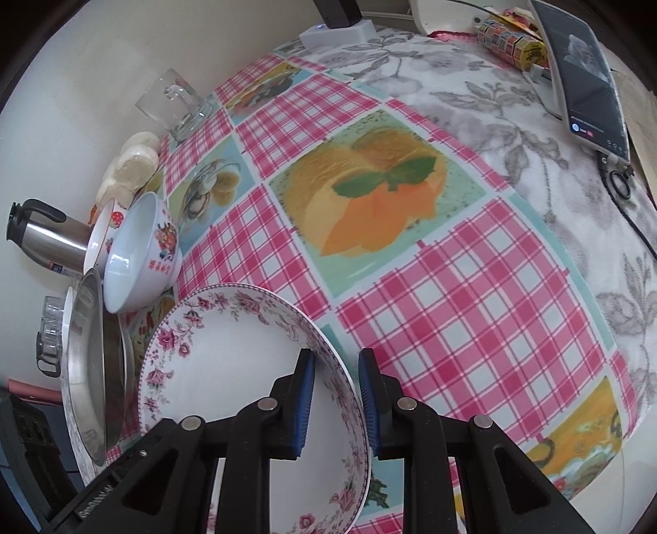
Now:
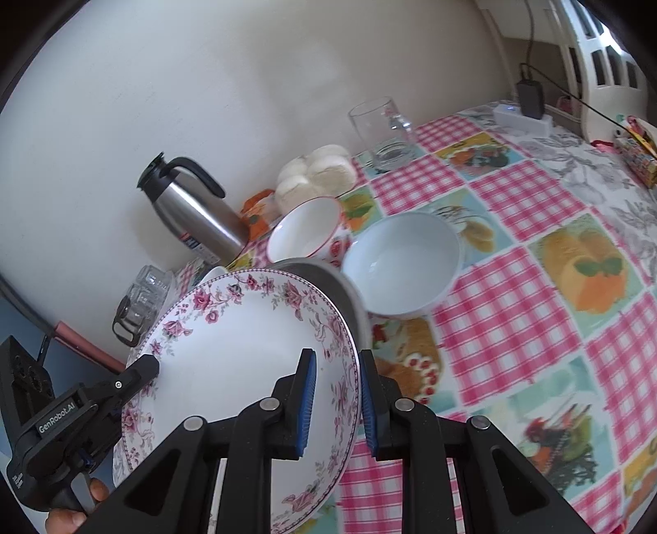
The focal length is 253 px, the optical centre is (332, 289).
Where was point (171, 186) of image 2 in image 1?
[29, 226]
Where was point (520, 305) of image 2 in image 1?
[245, 264]
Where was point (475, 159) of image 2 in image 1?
[256, 97]
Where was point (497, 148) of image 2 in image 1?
[287, 75]
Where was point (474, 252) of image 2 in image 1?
[215, 210]
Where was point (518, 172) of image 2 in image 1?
[295, 93]
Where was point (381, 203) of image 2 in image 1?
[165, 181]
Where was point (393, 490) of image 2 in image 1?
hidden
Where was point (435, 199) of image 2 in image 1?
[201, 159]
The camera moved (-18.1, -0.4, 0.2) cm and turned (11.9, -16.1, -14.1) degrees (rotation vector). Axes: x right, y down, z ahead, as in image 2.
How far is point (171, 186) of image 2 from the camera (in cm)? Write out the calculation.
Same point in image 1: (29, 226)
Lens distortion: too large to triangulate
Estimated depth ≈ 38.1 cm
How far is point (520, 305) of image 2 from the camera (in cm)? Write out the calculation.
Same point in image 1: (245, 264)
Lens distortion: too large to triangulate
Estimated depth ≈ 18.4 cm
